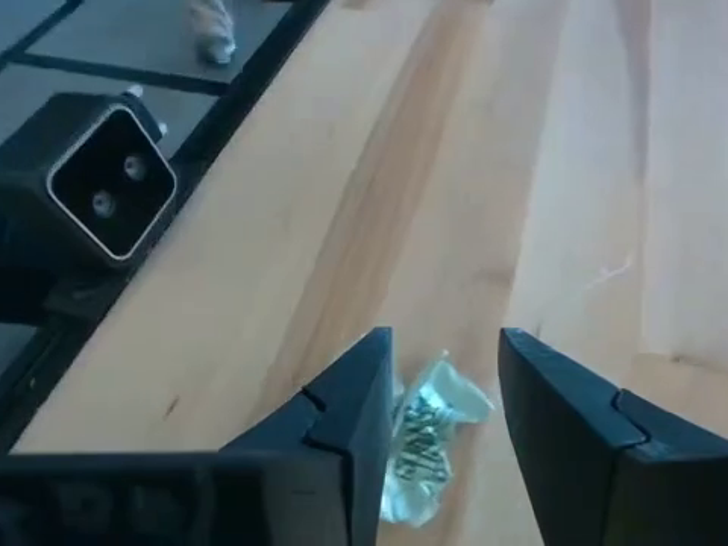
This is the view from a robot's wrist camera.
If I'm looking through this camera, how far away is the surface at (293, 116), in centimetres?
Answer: 24.3 centimetres
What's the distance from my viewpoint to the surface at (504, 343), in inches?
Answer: 4.0 inches
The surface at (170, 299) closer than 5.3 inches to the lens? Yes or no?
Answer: no
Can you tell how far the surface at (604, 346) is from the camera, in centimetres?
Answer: 16.1 centimetres
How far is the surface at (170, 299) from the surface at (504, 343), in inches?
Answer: 5.3 inches
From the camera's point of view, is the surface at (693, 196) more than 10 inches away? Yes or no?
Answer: no
